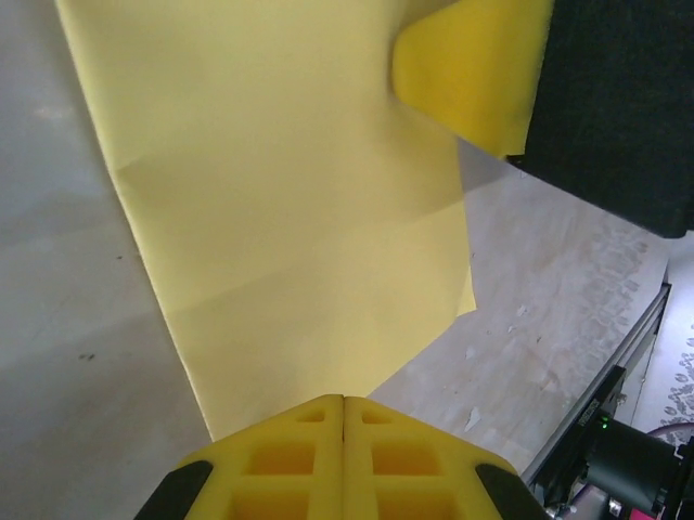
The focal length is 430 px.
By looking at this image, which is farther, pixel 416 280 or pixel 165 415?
pixel 416 280

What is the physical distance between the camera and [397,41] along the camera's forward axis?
0.099 m

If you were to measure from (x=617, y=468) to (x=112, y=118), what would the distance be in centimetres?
43.5

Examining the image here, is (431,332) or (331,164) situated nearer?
(331,164)

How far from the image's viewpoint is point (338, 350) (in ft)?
0.387

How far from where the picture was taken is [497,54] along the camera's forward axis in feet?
0.257

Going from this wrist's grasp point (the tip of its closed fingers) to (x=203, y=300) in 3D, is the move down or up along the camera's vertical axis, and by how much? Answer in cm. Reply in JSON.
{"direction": "up", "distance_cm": 2.7}

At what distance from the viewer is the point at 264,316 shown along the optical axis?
96 mm

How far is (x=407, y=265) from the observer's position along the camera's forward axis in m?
0.130

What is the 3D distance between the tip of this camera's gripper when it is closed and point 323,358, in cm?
2.3

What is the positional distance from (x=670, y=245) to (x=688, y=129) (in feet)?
1.758

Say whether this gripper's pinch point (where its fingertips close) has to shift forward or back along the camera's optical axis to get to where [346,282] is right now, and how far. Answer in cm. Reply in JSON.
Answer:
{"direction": "forward", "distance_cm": 1.9}

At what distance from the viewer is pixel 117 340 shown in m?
0.075

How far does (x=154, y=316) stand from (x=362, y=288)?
57mm

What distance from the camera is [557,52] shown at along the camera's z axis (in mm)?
74

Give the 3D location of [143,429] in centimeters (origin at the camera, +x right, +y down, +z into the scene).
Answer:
(-3.8, 3.2, 8.3)

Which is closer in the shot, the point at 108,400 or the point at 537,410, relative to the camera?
the point at 108,400

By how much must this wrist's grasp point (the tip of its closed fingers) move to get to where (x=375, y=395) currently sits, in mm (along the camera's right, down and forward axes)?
(11, 8, 43)

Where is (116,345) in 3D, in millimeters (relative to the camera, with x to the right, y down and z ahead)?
(-39, 14, 75)

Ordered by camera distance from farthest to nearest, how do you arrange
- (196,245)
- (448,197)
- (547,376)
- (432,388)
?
(547,376)
(432,388)
(448,197)
(196,245)

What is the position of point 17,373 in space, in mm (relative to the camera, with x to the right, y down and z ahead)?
(-50, 17, 65)

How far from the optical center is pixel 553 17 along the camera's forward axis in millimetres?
72

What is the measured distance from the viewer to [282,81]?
0.084 meters

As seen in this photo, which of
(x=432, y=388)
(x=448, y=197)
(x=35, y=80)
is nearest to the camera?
(x=35, y=80)

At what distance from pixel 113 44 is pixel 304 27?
3.7 cm

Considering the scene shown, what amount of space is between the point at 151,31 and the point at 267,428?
68 mm

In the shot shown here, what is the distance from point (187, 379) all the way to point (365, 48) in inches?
3.24
